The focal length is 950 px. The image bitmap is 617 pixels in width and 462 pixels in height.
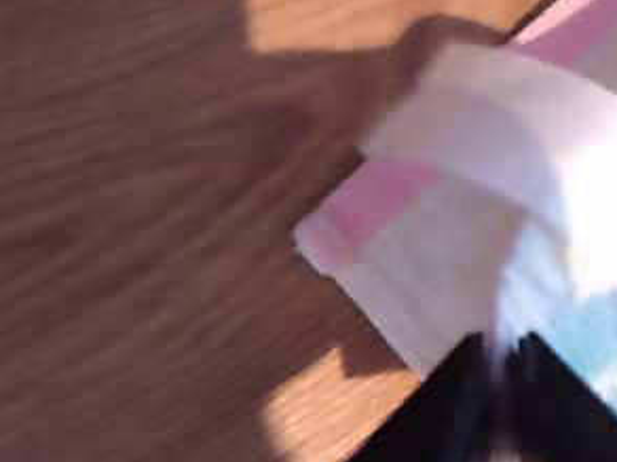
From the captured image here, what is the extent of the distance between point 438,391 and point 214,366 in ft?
0.31

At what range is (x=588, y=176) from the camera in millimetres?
145

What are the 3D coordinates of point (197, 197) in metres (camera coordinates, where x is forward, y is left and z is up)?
(0.200, 0.022, 0.007)

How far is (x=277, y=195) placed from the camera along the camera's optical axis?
0.20 m

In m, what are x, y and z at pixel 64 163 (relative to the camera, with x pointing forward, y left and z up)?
(0.198, 0.047, 0.014)

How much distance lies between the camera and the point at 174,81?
19.9 centimetres

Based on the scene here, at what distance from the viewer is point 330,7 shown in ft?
0.66

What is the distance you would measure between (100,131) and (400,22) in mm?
65

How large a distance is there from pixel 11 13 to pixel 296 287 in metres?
0.08

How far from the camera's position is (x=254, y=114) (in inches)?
7.90

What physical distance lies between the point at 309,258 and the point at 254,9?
53 mm

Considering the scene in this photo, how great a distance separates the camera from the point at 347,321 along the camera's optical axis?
203 mm

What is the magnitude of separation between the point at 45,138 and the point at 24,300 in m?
0.03

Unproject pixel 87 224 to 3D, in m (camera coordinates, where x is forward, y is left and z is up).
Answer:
(0.199, 0.043, 0.002)

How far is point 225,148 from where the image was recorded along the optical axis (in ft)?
0.66

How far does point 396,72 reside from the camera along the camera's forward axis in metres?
0.20

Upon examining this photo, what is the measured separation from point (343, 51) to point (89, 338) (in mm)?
76

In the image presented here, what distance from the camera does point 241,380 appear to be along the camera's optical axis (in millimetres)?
202
